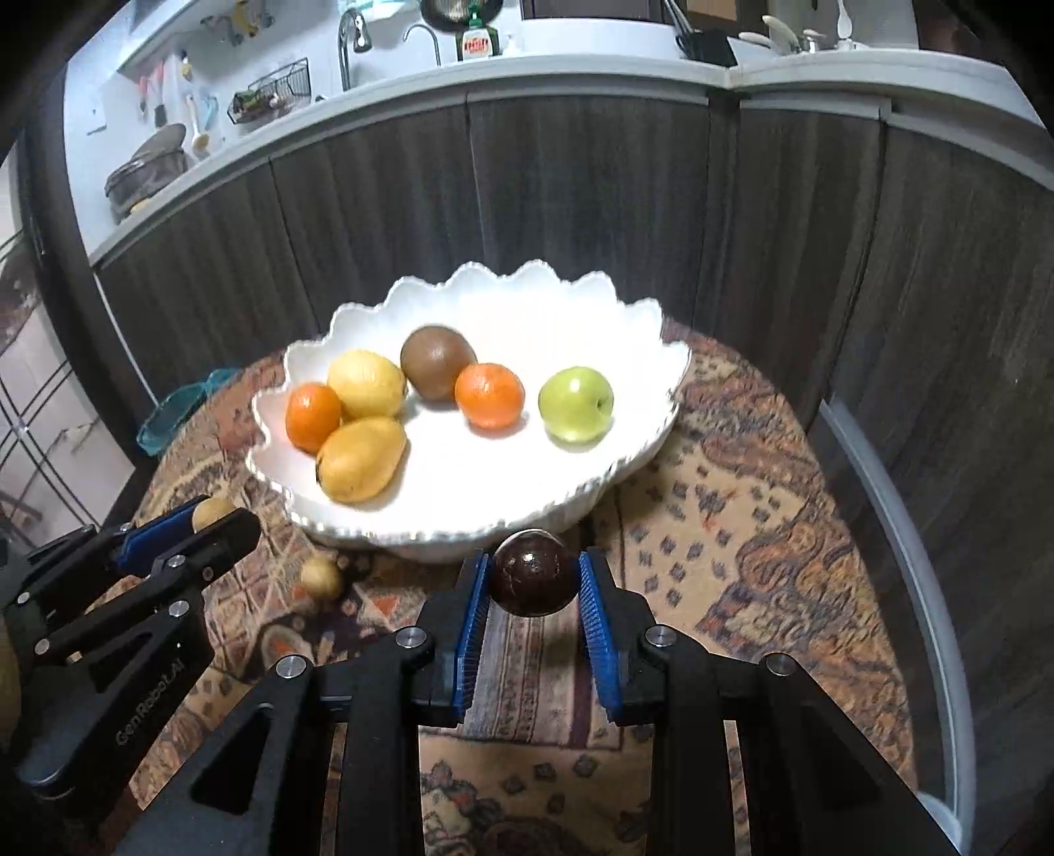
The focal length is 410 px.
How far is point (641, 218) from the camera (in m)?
0.612
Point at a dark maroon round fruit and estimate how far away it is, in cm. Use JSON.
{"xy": [534, 575], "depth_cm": 10.9}
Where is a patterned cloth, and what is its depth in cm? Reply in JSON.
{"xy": [758, 527], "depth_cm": 21.0}
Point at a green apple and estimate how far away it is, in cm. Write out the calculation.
Location: (577, 403)
Opposite edges: (541, 417), (613, 398)
Span in pixels = √((613 - 541)² + (417 - 398)²) = 74 px
True span ≈ 4.6 cm
Distance from the camera = focal length × true span / span in pixels = 410 × 4.6 / 74 = 25.5 cm
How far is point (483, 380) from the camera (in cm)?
25.7
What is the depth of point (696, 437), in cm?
26.9
